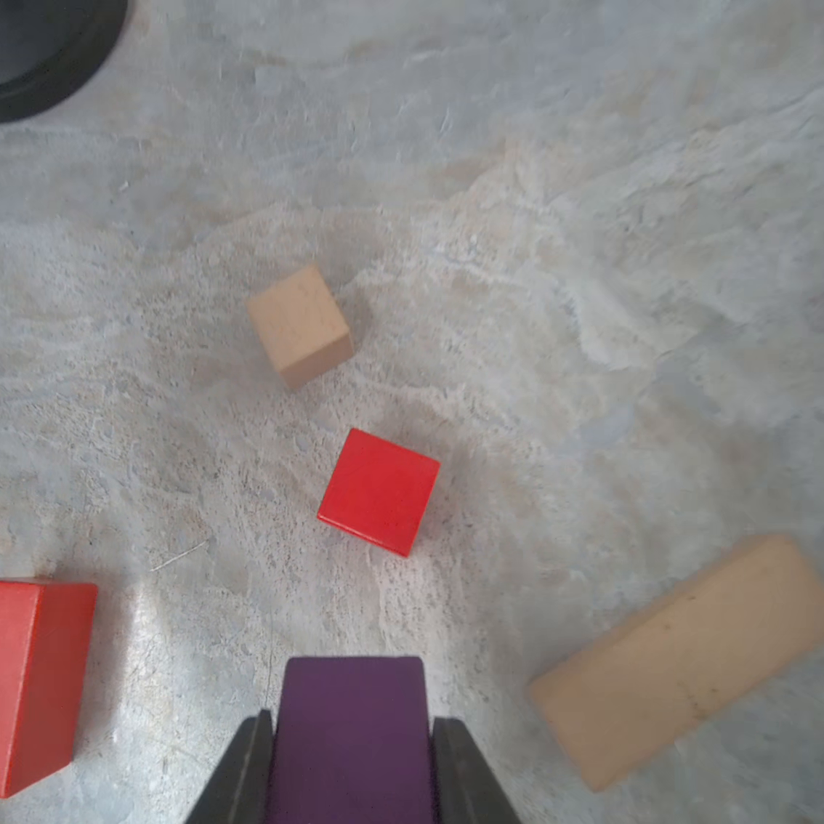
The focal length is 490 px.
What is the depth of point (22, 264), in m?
0.218
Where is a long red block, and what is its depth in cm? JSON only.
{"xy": [11, 697], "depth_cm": 15.1}
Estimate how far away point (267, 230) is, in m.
0.205
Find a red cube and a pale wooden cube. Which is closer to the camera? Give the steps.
Red cube: pixel (384, 477), depth ~ 15.0 cm
Pale wooden cube: pixel (301, 328), depth ~ 17.2 cm
Depths: 15.0 < 17.2
Answer: red cube
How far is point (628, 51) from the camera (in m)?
0.200
